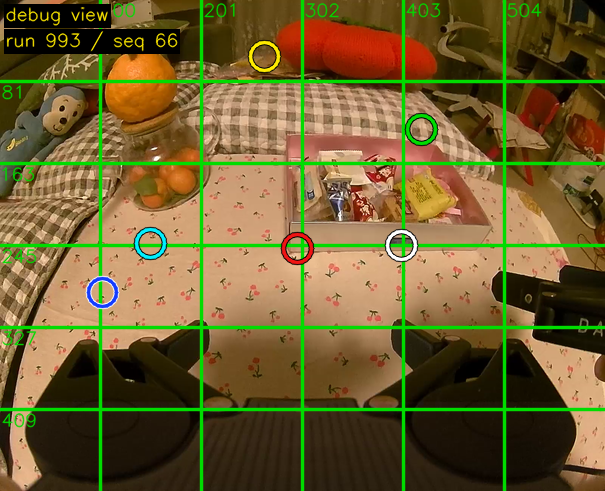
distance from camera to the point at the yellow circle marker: 499 millimetres
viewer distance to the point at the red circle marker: 304 millimetres
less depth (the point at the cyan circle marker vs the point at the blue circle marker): The point at the blue circle marker
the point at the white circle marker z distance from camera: 304 millimetres
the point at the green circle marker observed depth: 416 millimetres
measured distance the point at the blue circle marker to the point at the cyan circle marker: 88 millimetres
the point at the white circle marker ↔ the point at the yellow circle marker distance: 507 millimetres
